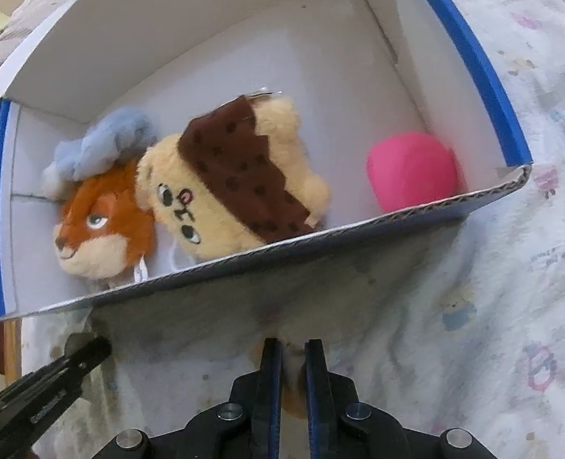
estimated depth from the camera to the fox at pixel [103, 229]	8.7 inches
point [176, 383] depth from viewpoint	8.2 inches
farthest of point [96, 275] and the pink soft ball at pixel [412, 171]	Point [96, 275]
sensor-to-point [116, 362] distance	9.5 inches
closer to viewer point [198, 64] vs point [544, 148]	Point [544, 148]
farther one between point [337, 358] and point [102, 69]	Point [102, 69]
